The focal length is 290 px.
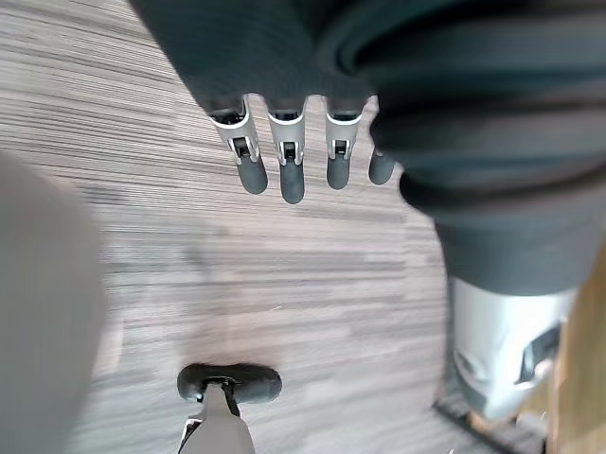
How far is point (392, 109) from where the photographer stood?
0.209 feet

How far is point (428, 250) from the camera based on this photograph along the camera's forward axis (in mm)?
755

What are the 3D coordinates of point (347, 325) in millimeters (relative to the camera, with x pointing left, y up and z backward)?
(-80, -208, -646)

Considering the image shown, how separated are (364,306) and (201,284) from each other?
0.364 meters

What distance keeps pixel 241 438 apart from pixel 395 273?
487 millimetres

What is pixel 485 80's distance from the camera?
0.168 ft

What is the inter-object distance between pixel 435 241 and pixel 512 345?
0.724 metres

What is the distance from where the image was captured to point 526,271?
0.073m

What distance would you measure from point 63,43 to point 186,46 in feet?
1.860

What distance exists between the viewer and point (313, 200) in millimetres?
615

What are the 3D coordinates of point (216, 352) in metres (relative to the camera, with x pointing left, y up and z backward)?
(0.176, -0.220, -0.529)

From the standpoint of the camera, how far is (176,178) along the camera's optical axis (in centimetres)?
49.7

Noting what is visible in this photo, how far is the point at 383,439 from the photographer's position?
684mm

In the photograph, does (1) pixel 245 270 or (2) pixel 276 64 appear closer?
(2) pixel 276 64

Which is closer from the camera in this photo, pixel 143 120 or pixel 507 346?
pixel 507 346

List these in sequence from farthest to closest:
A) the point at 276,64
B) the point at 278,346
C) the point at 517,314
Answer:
the point at 278,346 → the point at 517,314 → the point at 276,64

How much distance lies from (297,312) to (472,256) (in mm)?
554

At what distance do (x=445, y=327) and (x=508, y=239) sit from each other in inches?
32.36

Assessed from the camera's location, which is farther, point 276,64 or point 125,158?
point 125,158

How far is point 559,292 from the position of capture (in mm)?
82

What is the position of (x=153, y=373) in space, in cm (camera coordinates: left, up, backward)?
(26.8, -23.7, -48.6)

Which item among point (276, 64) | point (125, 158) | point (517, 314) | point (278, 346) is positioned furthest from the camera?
point (278, 346)

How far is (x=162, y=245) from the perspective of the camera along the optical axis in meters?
0.488
